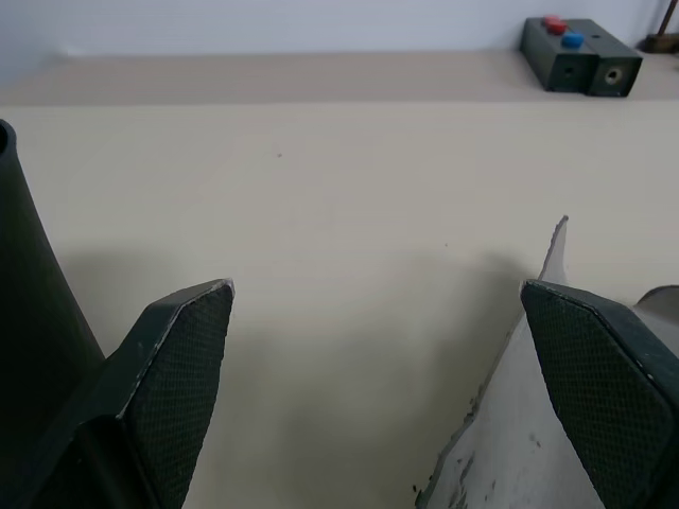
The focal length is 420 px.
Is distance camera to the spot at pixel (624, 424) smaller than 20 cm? Yep
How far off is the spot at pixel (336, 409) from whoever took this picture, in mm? Its depth is about 162 mm.
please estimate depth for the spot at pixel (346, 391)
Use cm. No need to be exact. It's about 17 cm away.
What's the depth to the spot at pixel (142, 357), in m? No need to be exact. The spot at pixel (142, 357) sits about 0.06 m away.
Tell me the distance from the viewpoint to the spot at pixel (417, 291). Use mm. Roughly 213 mm.
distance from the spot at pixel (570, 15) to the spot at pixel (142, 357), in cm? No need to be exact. Close to 69 cm.
